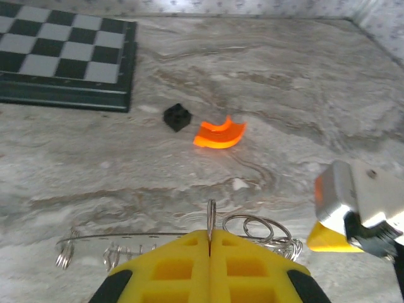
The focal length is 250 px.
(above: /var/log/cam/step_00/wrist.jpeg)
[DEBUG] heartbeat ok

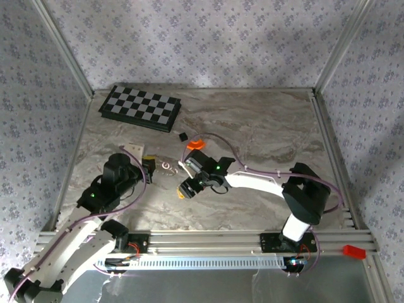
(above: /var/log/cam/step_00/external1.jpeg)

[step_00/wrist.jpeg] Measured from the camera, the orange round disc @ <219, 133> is 37 cm away.
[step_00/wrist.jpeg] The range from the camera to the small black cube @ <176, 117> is 36 cm.
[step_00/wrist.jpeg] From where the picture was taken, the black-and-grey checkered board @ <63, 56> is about 35 cm away.
